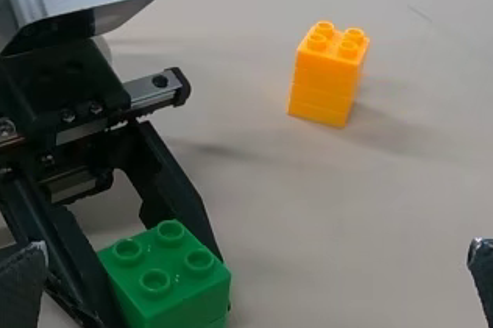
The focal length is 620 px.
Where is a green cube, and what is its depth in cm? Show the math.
Pixel: (166, 297)
Endpoints: (124, 315), (229, 285)
Size in the image = √((229 − 124)² + (315 − 285)²) = 109 px
Actual size ≈ 3.3 cm
Distance = focal length × actual size / size in the image = 620 × 3.3 / 109 = 18.8 cm
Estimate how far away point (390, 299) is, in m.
0.221
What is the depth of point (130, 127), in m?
0.222
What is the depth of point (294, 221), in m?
0.251
